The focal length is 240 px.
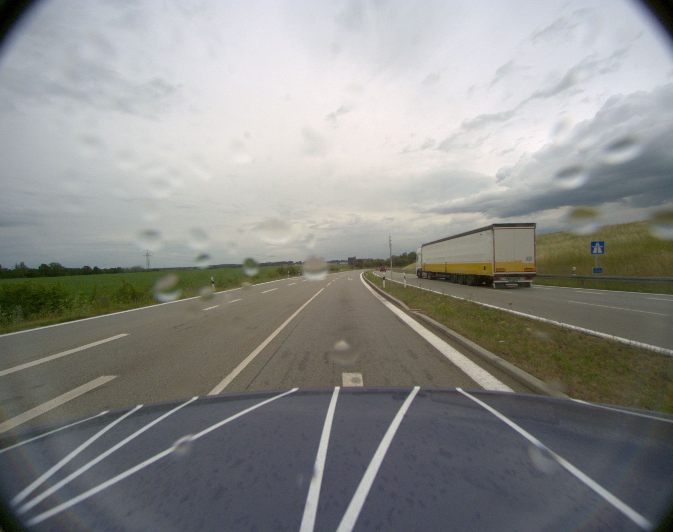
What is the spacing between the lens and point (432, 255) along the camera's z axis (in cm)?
2464

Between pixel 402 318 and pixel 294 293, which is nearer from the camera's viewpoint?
pixel 402 318

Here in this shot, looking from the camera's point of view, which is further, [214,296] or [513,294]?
[214,296]

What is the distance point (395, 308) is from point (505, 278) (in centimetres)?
869

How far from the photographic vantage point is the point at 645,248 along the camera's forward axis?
21331mm

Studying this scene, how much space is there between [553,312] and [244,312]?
10696mm

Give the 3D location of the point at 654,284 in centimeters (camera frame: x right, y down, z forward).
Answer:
(1583, 79, 1180)

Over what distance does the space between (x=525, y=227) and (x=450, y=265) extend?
288 inches

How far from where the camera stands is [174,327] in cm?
671

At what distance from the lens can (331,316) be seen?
25.7 ft

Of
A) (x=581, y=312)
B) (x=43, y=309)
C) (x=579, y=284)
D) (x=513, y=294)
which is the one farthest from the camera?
(x=579, y=284)

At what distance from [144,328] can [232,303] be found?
433 centimetres

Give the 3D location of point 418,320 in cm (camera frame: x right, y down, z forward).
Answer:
(231, 147, 674)

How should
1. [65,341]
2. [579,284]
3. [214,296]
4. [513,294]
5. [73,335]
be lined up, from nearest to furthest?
[65,341], [73,335], [513,294], [214,296], [579,284]

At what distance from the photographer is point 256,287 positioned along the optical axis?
67.5 ft

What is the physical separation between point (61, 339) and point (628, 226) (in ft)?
179

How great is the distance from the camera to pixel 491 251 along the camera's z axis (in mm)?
14656

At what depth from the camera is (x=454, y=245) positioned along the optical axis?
64.4 ft

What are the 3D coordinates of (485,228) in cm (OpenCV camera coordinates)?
(960, -258, 1532)

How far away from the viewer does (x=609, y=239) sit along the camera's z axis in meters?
27.9

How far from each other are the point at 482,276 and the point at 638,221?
4388 centimetres

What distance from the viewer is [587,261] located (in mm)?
21492

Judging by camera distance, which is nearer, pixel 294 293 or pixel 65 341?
pixel 65 341
